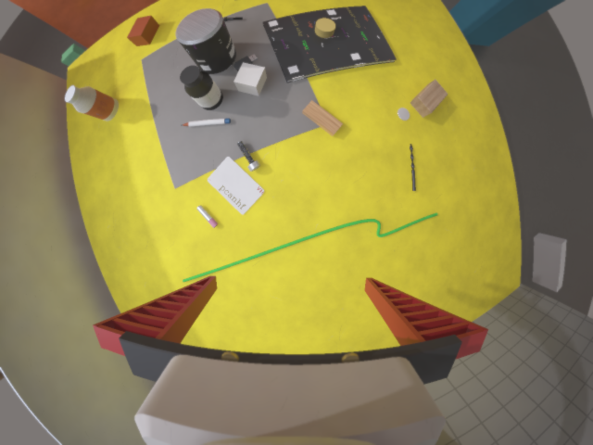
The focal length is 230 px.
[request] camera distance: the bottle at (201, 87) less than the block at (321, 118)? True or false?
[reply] True.
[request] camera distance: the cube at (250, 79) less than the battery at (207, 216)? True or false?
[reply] True.
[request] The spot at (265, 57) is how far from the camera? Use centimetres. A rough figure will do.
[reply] It's about 34 centimetres away.
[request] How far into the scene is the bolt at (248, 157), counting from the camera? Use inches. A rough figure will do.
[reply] The depth is 14 inches.
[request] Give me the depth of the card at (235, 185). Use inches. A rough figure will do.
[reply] Approximately 14 inches.
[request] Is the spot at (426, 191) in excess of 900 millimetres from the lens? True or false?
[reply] False.
